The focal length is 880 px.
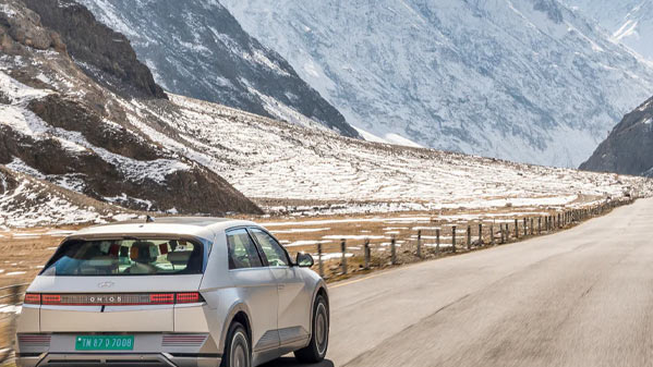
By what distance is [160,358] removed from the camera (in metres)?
7.69

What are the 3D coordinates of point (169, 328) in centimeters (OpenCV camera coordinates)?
(-134, 125, 770)

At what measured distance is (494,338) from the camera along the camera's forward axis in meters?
11.7

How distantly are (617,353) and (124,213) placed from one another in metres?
68.6

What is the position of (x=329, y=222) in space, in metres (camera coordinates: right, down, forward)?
(0.32, 3.40, 76.27)

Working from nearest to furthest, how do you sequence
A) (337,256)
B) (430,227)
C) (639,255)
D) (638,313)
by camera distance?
(638,313), (639,255), (337,256), (430,227)

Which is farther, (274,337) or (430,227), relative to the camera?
(430,227)

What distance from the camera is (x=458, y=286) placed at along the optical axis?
18406mm

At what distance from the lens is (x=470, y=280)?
19792mm

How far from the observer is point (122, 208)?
261ft

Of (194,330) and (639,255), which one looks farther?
(639,255)

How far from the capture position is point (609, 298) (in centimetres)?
1574

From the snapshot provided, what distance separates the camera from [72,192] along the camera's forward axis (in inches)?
3155

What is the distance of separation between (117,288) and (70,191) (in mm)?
75805

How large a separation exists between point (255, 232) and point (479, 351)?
3.22 meters

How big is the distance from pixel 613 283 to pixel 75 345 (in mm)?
13368

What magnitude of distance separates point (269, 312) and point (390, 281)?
37.2ft

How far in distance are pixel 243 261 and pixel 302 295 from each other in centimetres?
136

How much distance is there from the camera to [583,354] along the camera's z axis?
409 inches

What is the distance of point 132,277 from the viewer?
7.90 metres

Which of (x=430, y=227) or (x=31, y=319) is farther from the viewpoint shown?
(x=430, y=227)

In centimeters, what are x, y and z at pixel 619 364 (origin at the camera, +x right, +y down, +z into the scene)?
(332, 205, 975)

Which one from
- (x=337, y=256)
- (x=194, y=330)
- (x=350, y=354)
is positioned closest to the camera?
(x=194, y=330)
